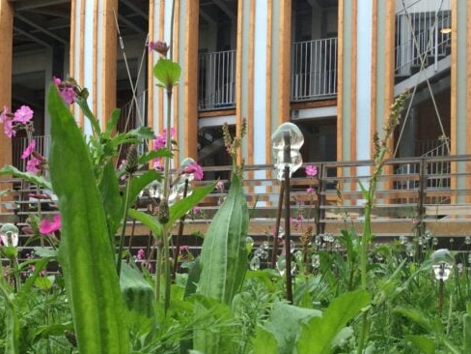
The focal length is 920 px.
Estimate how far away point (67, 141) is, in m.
0.751
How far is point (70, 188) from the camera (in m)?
0.757
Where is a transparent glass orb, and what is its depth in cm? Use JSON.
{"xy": [286, 149], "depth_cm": 112.9}
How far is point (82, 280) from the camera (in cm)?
76.5
